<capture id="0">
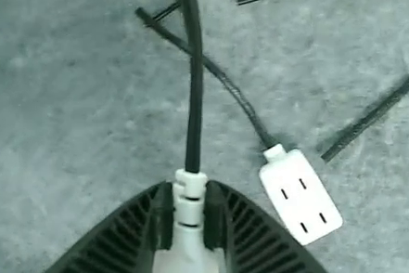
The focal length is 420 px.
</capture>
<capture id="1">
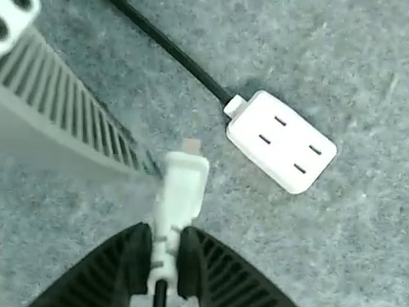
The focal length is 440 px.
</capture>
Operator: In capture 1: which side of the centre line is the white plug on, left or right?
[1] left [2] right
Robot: 2
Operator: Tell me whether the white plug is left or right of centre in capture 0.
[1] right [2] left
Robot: 1
